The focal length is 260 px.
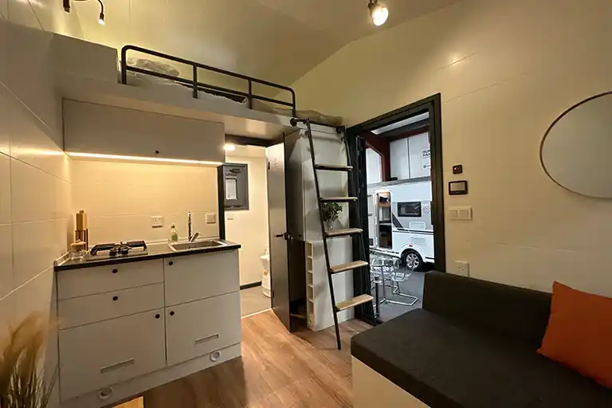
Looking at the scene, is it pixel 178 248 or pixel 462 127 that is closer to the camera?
pixel 462 127

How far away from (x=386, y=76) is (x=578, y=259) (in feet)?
6.59

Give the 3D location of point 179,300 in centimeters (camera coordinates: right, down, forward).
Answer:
(-97, 74, 204)

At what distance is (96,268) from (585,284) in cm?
294

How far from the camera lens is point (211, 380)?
200 cm

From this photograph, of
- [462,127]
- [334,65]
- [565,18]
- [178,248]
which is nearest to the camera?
[565,18]

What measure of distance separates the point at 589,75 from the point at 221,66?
3172 millimetres

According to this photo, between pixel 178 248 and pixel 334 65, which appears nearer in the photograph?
pixel 178 248

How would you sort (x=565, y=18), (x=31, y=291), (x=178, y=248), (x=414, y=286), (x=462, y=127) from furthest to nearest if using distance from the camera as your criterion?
(x=414, y=286), (x=178, y=248), (x=462, y=127), (x=565, y=18), (x=31, y=291)

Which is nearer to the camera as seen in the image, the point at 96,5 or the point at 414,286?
the point at 96,5

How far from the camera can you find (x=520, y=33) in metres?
1.67

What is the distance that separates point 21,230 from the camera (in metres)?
1.14

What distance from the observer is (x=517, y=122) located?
1.70 meters

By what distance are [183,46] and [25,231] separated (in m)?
2.29

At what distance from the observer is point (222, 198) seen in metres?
2.83

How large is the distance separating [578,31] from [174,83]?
2.64 meters

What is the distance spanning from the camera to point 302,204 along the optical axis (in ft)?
8.93

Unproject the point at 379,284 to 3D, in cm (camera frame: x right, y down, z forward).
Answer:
(115, 125, 414)

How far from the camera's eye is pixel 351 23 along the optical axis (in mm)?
2418

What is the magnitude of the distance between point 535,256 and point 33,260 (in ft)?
9.07

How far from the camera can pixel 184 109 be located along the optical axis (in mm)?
2129

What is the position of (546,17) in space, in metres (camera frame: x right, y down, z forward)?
(1.42, -1.11, 1.57)

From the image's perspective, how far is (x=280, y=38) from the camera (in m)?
2.74
